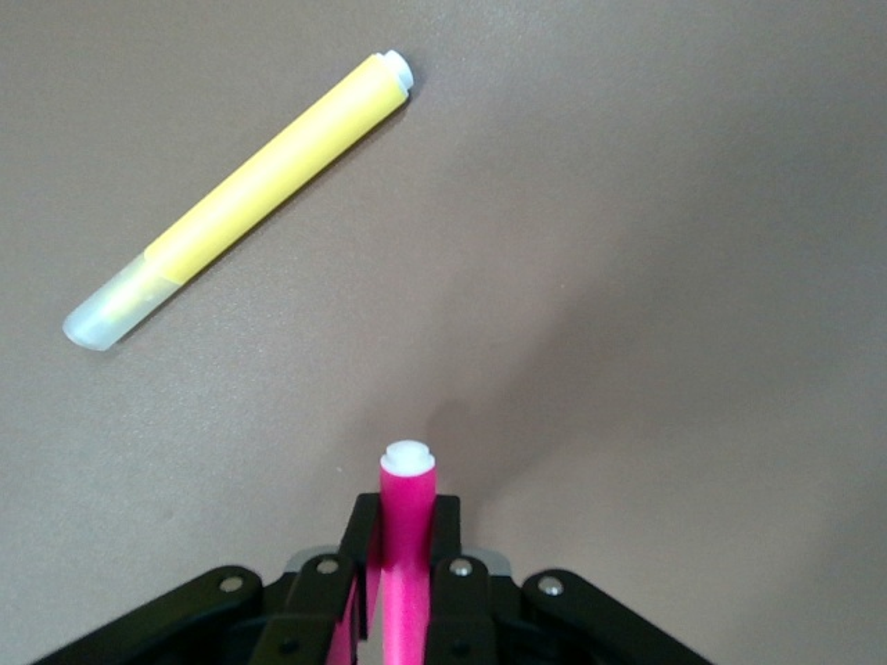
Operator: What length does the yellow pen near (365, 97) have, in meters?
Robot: 0.134 m
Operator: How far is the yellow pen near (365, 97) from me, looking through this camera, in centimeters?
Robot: 15.6 cm
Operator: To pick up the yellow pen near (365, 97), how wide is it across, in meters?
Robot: 0.015 m
